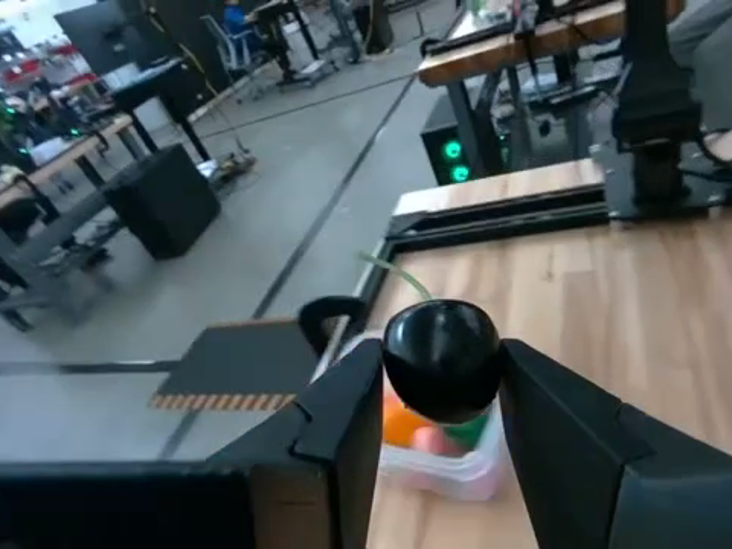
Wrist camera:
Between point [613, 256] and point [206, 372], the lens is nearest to point [613, 256].
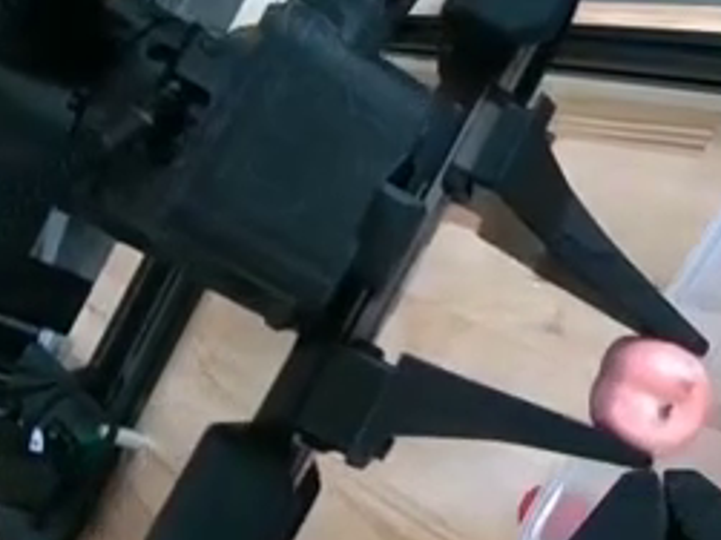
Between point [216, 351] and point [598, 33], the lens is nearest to point [598, 33].
